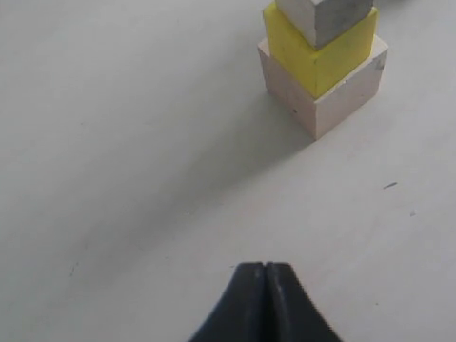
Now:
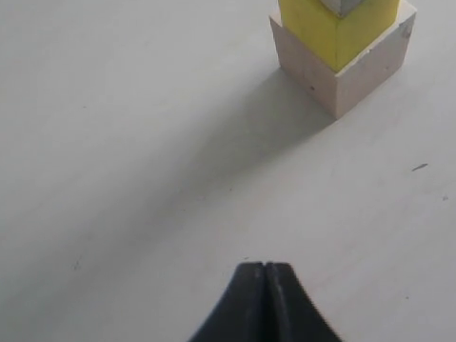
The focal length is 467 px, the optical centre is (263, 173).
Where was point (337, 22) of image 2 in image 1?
[315, 55]
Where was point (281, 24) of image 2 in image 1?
[268, 53]
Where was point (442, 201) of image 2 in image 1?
[409, 216]
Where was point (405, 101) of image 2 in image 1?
[378, 125]
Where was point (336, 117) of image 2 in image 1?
[316, 138]
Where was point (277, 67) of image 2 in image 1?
[264, 91]
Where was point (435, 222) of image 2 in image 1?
[403, 235]
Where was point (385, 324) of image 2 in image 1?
[355, 327]
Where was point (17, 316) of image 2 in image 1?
[14, 316]
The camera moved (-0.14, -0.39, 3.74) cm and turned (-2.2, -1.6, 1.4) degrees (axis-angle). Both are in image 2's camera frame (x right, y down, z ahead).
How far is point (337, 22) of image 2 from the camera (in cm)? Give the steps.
Match in image 1: (315, 55)
Lens distortion: small
Corrected for the turn = (315, 55) rotated by (2.2, 1.6, -1.4) degrees = (326, 34)
Shift in y = 34 - 22 = 12 px
Pixels from centre = 34 - 173 = -139 px
Depth = (focal length * move down - pixels from centre * move ahead) / shift = (467 * (-0.39) - (-139) * 3.74) / 12 = (-182.13 - (-519.86)) / 12 = 337.73 / 12 = 28.1 cm
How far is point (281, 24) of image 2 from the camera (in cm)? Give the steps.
Match in image 1: (268, 53)
Lens distortion: small
Corrected for the turn = (268, 53) rotated by (2.2, 1.6, -1.4) degrees = (278, 33)
Shift in y = 33 - 24 = 9 px, too small to triangulate
Depth by eye ~ 36.6 cm
